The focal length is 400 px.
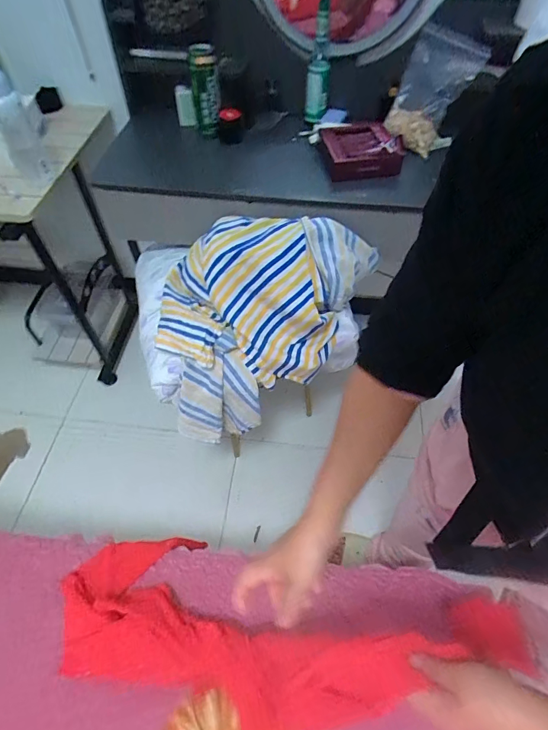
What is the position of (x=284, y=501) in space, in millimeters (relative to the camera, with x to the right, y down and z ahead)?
(33, 415, 1207)

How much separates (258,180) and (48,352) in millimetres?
976

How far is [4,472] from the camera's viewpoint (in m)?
1.310

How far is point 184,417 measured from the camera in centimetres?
87.8

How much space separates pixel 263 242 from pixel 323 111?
503 millimetres

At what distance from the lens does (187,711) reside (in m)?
0.511

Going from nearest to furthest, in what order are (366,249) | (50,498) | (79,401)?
(366,249) → (50,498) → (79,401)

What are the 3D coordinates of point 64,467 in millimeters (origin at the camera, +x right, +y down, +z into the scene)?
(-681, 331, 1289)

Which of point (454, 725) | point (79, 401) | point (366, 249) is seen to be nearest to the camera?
point (454, 725)

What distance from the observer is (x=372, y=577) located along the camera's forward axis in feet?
2.212

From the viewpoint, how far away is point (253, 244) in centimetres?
78.0

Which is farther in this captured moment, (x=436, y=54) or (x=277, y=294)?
(x=436, y=54)

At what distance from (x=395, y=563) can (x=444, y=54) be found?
45.88 inches

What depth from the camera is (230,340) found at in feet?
2.660

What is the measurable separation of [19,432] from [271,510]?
906 mm

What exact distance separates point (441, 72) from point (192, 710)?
1276mm

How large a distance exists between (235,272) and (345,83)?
612 mm

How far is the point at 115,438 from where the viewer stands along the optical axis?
1.357 metres

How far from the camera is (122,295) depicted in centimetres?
165.0

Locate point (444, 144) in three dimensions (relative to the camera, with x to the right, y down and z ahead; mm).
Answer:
(410, -531, 956)

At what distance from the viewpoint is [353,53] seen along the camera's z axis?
964 mm

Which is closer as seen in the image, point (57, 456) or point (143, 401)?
point (57, 456)

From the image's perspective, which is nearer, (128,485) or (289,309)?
(289,309)
